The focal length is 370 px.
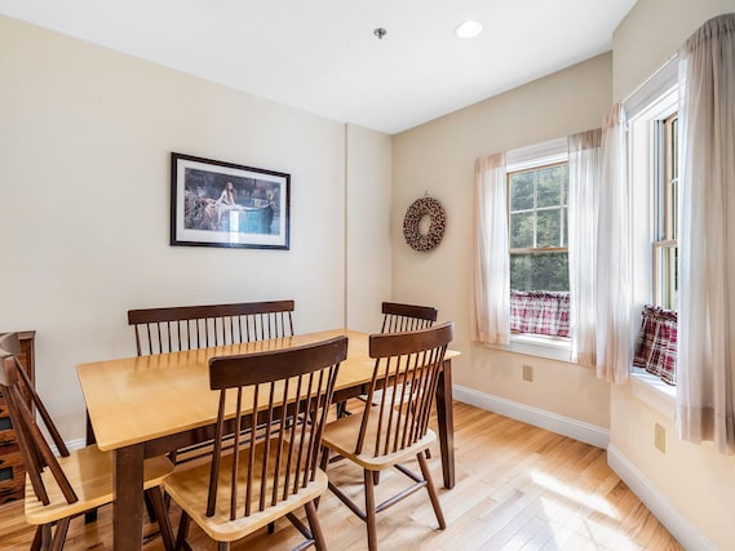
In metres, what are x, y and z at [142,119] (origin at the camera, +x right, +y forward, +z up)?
(-1.58, 2.55, 1.10)

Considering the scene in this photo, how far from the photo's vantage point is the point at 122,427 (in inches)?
43.9

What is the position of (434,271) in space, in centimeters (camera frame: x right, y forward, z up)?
(66, 372, 4)

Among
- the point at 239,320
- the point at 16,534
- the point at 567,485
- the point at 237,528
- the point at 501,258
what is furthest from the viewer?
the point at 501,258

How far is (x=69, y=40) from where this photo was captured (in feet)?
7.46

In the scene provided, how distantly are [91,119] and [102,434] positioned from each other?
7.26ft

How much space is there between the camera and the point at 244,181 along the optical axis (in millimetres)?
3038

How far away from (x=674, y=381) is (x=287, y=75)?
3076 mm

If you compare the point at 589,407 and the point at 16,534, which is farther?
the point at 589,407

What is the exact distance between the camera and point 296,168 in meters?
3.41

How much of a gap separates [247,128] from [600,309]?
9.57 ft

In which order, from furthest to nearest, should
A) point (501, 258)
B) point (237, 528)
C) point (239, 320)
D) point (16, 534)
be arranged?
point (501, 258) > point (239, 320) > point (16, 534) > point (237, 528)

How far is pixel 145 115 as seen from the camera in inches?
101

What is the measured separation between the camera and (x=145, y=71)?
256 cm

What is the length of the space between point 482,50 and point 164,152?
91.5 inches

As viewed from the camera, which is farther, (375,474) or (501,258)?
(501,258)

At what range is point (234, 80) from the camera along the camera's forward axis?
288cm

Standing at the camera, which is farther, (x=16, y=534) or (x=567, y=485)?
(x=567, y=485)

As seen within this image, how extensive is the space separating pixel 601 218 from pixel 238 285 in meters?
2.63

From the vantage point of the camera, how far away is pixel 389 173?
13.6 feet

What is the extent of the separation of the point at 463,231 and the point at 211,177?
2.21 m

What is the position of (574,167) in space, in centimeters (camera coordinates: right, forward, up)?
(143, 268, 76)

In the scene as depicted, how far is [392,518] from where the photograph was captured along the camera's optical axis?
1885 mm
